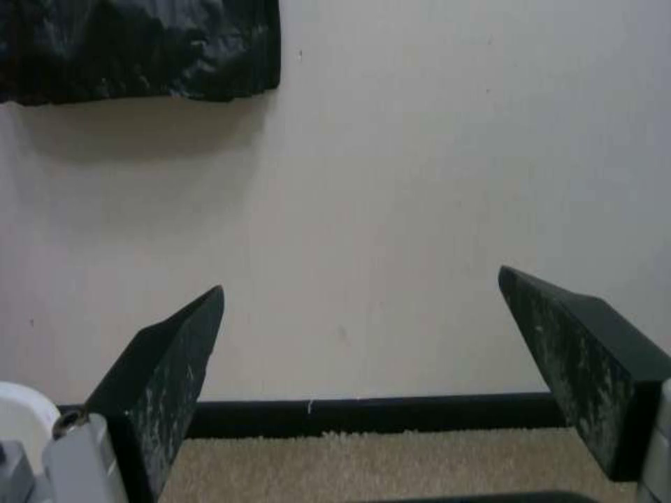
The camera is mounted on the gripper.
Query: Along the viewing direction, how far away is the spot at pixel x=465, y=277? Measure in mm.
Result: 522 mm
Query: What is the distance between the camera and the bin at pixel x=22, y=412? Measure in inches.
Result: 9.9 in
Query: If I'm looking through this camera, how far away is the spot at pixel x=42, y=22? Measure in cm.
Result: 32.2 cm
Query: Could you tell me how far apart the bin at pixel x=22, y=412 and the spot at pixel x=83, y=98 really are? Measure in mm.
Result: 228 mm
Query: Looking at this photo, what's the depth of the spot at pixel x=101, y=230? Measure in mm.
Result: 454 mm
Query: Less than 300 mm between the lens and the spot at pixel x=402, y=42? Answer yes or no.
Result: no
